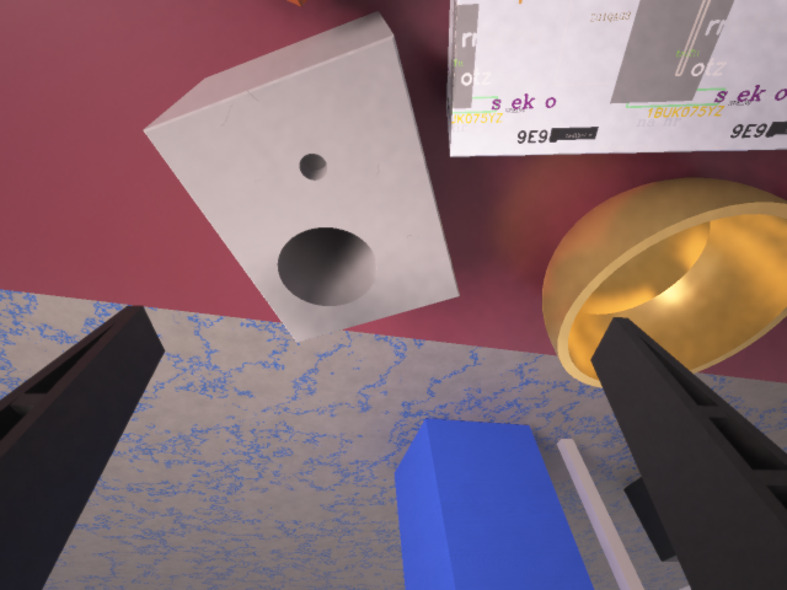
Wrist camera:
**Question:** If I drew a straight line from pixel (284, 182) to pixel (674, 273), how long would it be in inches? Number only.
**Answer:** 8.0

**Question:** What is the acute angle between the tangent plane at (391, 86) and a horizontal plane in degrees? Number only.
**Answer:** 0

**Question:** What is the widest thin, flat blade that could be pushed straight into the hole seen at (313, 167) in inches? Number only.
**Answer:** 0.3

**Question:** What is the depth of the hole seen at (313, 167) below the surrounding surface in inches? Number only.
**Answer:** 0.3

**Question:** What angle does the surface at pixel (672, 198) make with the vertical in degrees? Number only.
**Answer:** 6

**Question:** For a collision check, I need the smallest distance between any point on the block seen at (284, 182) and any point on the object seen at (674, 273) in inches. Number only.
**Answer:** 2.0

